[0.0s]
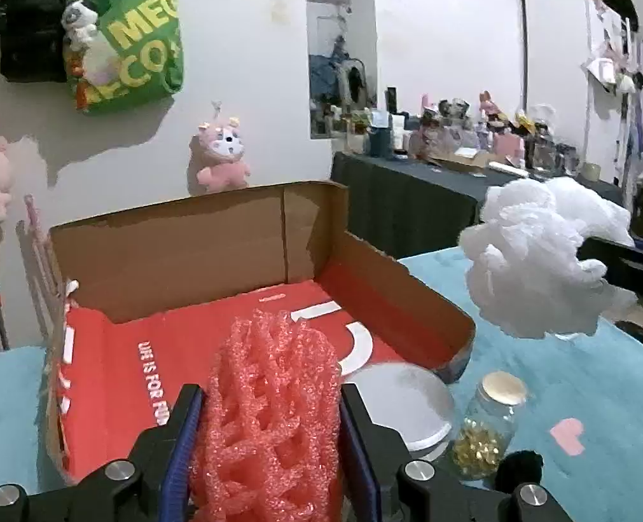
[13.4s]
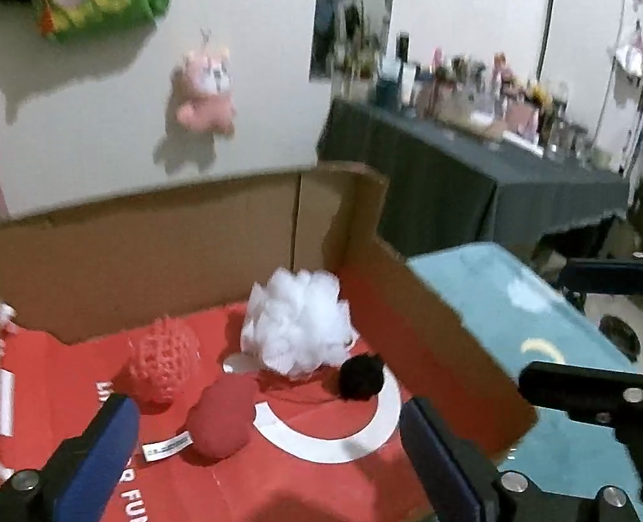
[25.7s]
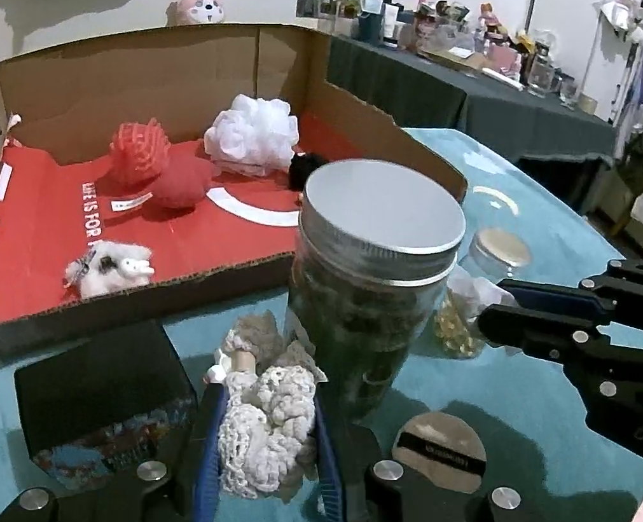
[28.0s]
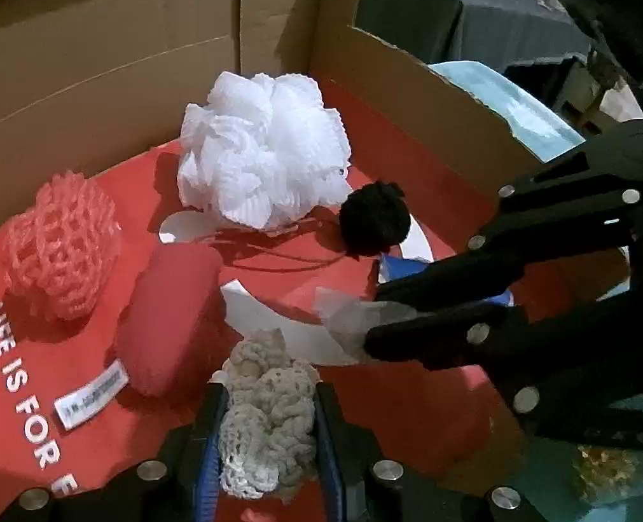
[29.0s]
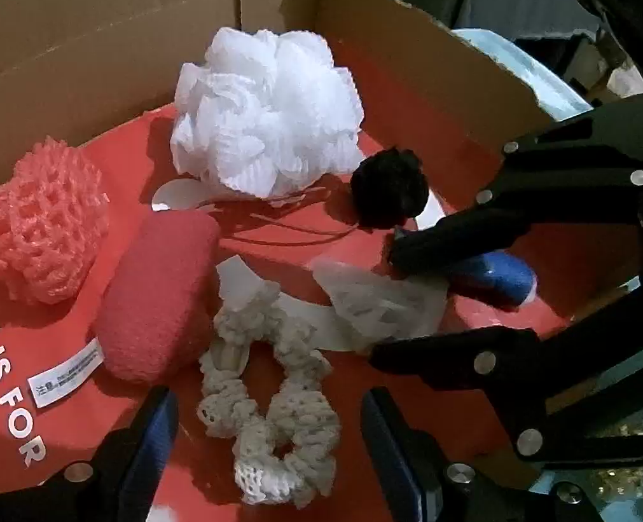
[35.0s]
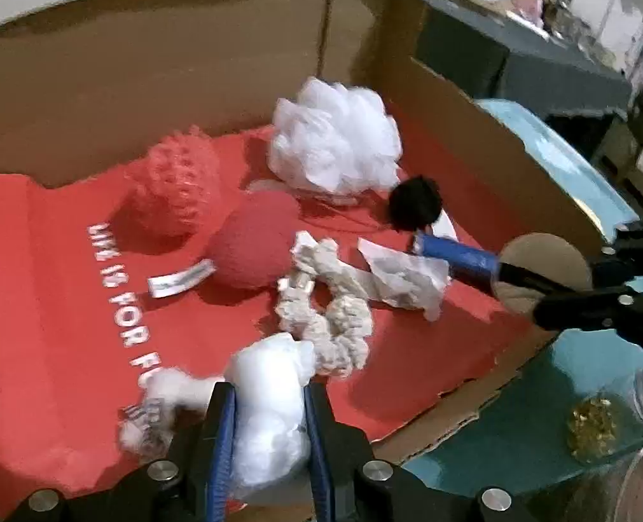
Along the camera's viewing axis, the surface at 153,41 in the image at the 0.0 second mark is 85.0 cm out.
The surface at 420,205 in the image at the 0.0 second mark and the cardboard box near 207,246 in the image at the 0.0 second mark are 75.3 cm apart.
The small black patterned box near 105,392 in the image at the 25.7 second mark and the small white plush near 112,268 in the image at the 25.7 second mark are 13.3 cm apart.
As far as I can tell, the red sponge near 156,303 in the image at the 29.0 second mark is 12.2 cm from the camera.
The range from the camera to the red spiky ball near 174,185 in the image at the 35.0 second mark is 18.7 cm.
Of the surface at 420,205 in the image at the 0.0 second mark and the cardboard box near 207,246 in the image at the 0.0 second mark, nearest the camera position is the cardboard box near 207,246 in the image at the 0.0 second mark.
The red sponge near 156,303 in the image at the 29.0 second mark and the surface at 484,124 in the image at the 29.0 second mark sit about 19.2 cm from each other.
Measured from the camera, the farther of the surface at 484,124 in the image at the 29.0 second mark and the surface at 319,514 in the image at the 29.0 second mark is the surface at 484,124 in the image at the 29.0 second mark.
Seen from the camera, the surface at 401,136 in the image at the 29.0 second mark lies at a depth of 23.3 cm.
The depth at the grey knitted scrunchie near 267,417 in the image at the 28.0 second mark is 10.1 cm.
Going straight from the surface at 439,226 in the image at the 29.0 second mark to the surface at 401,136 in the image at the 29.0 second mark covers 10.3 cm.
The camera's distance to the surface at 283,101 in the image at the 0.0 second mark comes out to 125.7 cm.
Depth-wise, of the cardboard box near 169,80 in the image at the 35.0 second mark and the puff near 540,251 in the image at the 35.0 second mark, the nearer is the puff.
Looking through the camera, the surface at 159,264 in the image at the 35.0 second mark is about 21.7 cm away.
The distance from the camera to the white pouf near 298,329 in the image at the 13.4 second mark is 30.1 cm.
